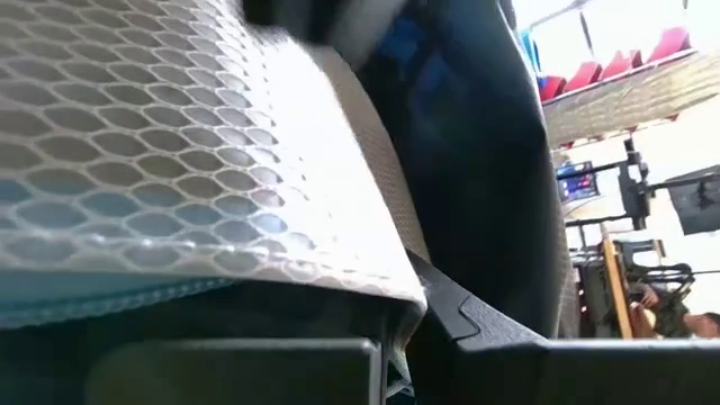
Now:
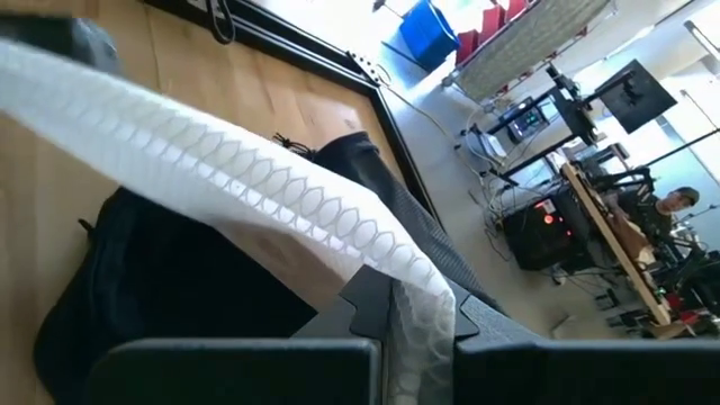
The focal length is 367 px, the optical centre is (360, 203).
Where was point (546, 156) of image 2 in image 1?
[584, 226]
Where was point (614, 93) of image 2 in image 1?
[685, 190]
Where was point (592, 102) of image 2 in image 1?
[658, 191]
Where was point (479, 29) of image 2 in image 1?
[568, 79]
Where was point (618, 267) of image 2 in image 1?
hidden
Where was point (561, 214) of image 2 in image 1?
[583, 288]
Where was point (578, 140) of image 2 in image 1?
[628, 221]
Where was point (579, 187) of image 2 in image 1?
[614, 269]
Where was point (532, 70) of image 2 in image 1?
[605, 136]
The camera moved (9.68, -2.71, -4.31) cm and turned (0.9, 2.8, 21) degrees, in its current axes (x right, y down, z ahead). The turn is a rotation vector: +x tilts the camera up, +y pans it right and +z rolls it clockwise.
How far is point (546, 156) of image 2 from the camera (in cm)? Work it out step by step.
Same point in image 1: (584, 226)
Lens distortion: small
With the camera's turn undone = (584, 226) rotated by (-0.9, -2.8, -21) degrees = (555, 155)
Parallax in x = 555 - 546 = 9 px, too small to triangulate
Estimated depth ≈ 356.5 cm
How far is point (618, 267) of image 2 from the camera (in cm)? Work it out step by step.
Same point in image 1: hidden, so can't triangulate
Estimated depth ≈ 272.5 cm
